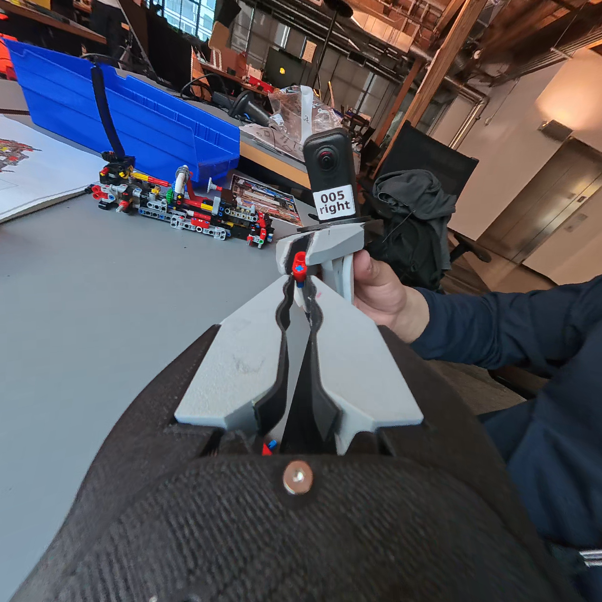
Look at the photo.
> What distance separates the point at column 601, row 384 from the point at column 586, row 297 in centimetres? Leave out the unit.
13.0
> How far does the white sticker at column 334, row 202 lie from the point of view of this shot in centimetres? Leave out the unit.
26.0
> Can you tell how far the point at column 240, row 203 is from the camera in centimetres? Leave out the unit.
51.1
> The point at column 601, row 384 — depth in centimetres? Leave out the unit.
22.9
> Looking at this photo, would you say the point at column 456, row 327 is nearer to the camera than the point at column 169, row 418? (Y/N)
N.
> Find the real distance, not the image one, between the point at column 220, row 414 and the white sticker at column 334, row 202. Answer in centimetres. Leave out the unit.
24.1
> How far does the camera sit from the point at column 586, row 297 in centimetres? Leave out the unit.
30.3
